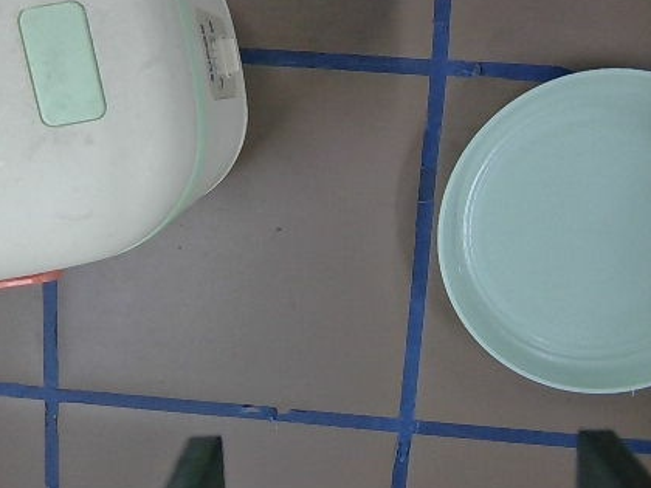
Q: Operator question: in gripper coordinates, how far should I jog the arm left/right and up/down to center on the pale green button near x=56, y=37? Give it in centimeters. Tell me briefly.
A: You'd move 12.2 centimeters left and 10.9 centimeters up.
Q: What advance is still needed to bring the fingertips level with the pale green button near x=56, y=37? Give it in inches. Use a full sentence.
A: Only counting the approach direction, the pale green button near x=56, y=37 is forward of the fingertip plane by 4.8 inches.
